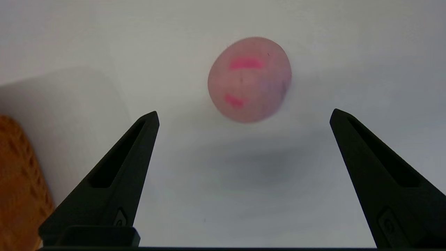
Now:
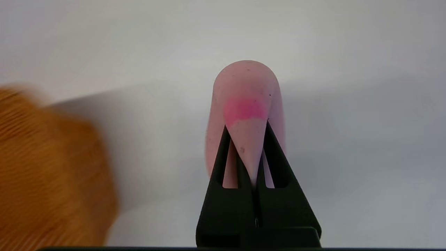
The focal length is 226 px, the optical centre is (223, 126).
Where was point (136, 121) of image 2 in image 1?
[65, 114]
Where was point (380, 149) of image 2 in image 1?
[325, 129]
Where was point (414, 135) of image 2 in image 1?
[355, 112]
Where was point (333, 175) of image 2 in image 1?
[281, 159]
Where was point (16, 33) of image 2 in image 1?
out of view
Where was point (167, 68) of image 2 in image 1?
[94, 52]
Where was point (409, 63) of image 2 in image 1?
[348, 39]
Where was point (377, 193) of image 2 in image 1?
[324, 173]
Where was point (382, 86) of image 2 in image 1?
[323, 64]
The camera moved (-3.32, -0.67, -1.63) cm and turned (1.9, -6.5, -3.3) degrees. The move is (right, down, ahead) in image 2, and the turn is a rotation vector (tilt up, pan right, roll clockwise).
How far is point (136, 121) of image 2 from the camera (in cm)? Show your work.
Same point in image 1: (65, 114)
Lens distortion: small
With the camera's turn undone = (65, 114) rotated by (-1.9, 6.5, 3.3) degrees = (101, 114)
Disparity in x = 101 − 136 = -35 px
Pixels from centre = 101 − 223 = -122 px
Depth = (focal length × move right − pixels from centre × move ahead) / disparity = (226 × (-3.32) − (-122) × (-1.63)) / (-35) = (-750.32 − 198.86) / (-35) = -949.18 / (-35) = 27.1 cm
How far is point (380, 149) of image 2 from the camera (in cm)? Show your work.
Same point in image 1: (325, 129)
Lens distortion: small
With the camera's turn undone = (325, 129) rotated by (-1.9, 6.5, 3.3) degrees = (357, 144)
Disparity in x = 357 − 380 = -23 px
Pixels from centre = 357 − 223 = 134 px
Depth = (focal length × move right − pixels from centre × move ahead) / disparity = (226 × (-3.32) − 134 × (-1.63)) / (-23) = (-750.32 − (-218.42)) / (-23) = -531.9 / (-23) = 23.1 cm
